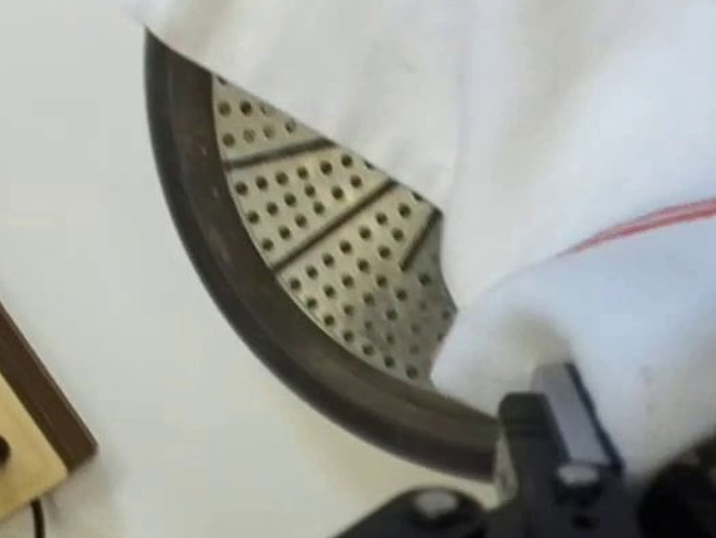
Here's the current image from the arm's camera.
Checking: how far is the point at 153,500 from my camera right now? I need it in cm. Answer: 46.8 cm
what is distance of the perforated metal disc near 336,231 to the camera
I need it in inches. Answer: 14.1 in
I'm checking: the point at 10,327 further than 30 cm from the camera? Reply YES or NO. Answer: YES
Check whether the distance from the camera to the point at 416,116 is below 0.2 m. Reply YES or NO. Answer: NO
